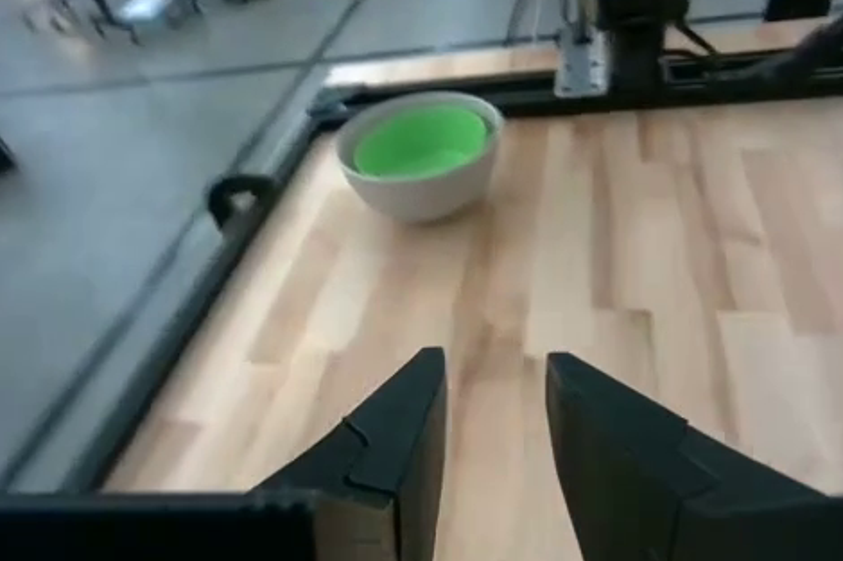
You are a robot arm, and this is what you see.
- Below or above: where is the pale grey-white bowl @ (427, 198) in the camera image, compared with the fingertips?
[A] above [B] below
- A
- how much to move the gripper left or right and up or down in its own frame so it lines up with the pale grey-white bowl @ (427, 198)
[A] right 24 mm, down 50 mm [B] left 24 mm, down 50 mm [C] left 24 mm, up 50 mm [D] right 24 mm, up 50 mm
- B
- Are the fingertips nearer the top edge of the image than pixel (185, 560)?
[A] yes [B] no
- A
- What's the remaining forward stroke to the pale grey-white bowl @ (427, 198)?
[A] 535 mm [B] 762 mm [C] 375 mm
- C
